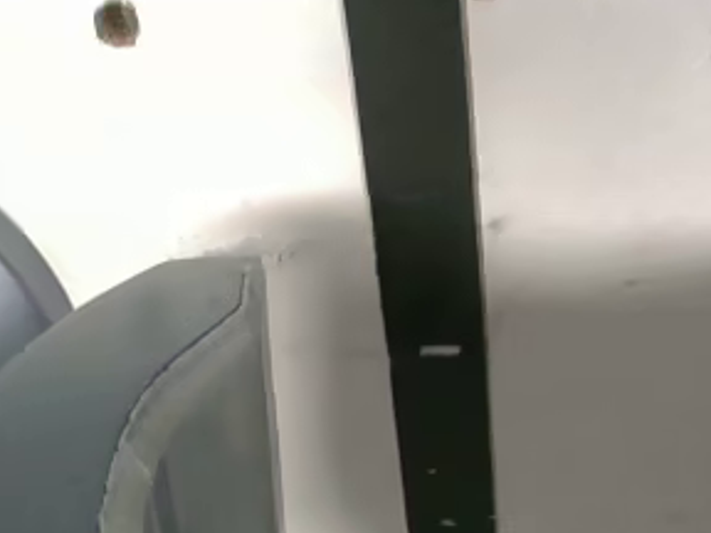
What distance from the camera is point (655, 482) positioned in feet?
0.667

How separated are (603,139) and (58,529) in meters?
0.126

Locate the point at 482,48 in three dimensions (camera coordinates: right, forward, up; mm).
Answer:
(21, 169, 36)

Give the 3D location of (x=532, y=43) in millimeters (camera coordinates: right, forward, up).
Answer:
(29, 168, 37)

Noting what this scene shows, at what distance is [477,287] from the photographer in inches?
7.41

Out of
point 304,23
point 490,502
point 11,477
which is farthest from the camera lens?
point 490,502

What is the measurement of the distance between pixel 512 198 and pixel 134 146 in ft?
0.232

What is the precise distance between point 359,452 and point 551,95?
0.085 meters

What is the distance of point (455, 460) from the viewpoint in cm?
20.6

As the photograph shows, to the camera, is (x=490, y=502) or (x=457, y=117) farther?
(x=490, y=502)

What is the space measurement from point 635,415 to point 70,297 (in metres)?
0.118

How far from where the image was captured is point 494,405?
19.9 cm

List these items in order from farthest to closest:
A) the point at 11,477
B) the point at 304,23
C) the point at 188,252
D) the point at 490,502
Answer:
the point at 490,502 > the point at 188,252 > the point at 304,23 > the point at 11,477

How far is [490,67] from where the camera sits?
171 mm

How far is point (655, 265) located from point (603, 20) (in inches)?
1.80

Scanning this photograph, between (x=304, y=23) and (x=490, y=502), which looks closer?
(x=304, y=23)

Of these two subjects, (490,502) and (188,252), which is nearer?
(188,252)

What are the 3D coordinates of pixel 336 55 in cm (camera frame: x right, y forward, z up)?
(-0.4, 17.2, 3.6)

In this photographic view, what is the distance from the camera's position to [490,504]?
21.0cm

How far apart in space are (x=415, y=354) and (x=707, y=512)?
0.071 meters

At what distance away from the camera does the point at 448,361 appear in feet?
0.642

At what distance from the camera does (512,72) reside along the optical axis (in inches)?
6.71

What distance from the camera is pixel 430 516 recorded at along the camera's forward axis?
21.3 cm
